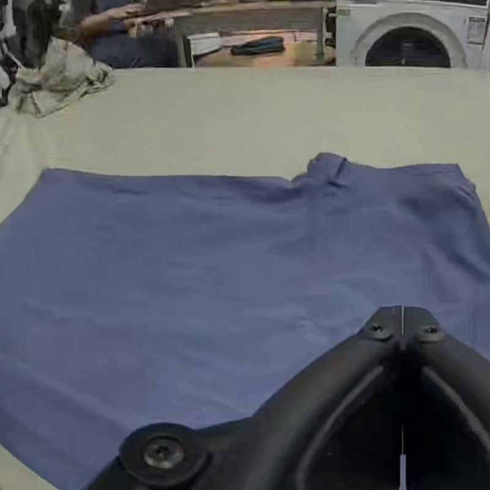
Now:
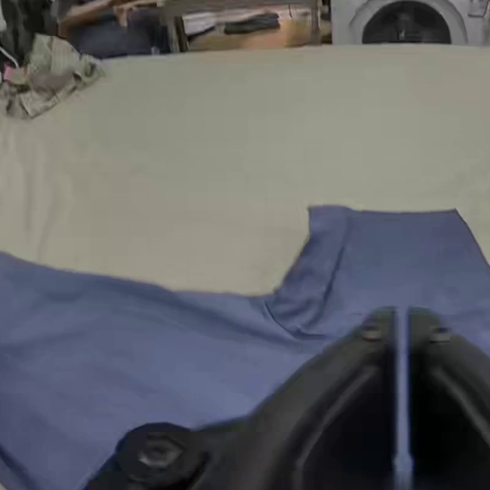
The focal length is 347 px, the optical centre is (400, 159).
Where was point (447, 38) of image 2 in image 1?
[447, 63]
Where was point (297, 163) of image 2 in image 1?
[303, 166]
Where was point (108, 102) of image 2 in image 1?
[120, 108]
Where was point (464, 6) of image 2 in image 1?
[463, 33]
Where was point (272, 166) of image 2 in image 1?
[279, 167]
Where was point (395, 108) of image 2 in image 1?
[395, 123]
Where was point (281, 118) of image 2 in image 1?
[287, 128]
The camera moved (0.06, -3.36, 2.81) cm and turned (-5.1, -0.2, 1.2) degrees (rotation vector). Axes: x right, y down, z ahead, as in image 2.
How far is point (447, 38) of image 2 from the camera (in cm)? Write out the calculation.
Same point in image 1: (447, 63)
Lens distortion: too large to triangulate
Depth by eye ≈ 129.4 cm
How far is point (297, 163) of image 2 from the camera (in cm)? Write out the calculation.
Same point in image 1: (303, 166)
Lens distortion: small
Corrected for the turn = (303, 166) rotated by (5.1, 0.2, -1.2) degrees = (304, 137)
Shift in y = 137 − 163 = -26 px
Pixels from centre = 137 − 159 = -22 px
Depth = (focal length × move down − pixels from centre × move ahead) / shift = (347 × (-3.36) − (-22) × 2.81) / (-26) = (-1165.92 − (-61.82)) / (-26) = -1104.1 / (-26) = 42.5 cm
